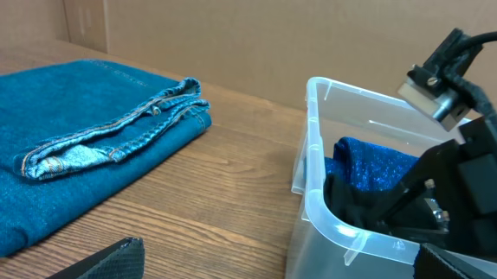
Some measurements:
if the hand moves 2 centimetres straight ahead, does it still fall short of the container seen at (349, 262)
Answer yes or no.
yes
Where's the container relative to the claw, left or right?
right
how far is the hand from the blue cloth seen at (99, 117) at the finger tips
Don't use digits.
thirty-four centimetres
